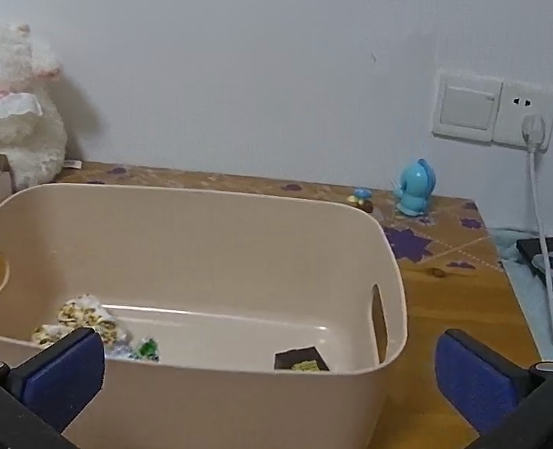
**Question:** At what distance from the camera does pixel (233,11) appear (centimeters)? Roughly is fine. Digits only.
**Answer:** 69

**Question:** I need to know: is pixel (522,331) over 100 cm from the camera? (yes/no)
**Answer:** No

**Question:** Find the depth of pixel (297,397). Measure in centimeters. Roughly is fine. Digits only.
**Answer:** 27

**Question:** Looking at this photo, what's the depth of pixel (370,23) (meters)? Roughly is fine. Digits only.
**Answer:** 0.68

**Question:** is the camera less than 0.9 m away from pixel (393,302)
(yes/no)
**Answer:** Yes

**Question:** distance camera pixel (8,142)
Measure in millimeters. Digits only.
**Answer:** 655

